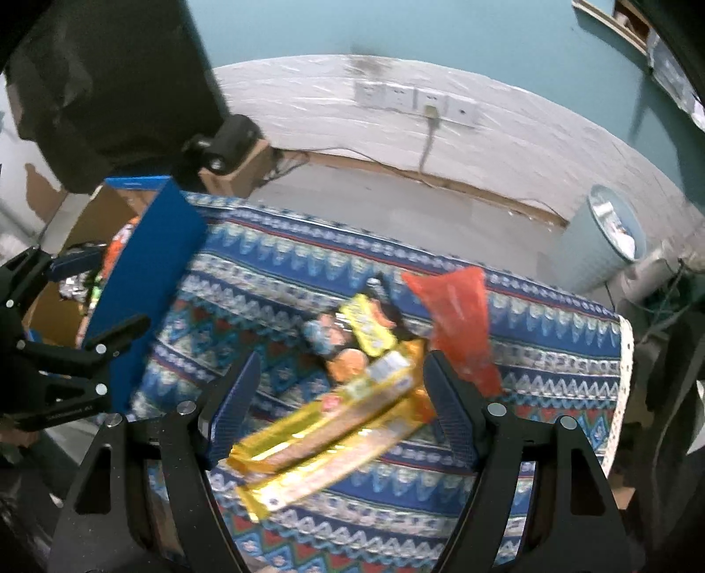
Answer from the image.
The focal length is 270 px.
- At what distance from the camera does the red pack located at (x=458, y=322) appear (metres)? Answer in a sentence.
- I'd say 0.217 m.
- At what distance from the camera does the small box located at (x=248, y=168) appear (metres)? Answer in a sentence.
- I'd say 0.792 m.
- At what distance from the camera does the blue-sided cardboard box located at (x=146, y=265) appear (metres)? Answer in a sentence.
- I'd say 0.251 m.
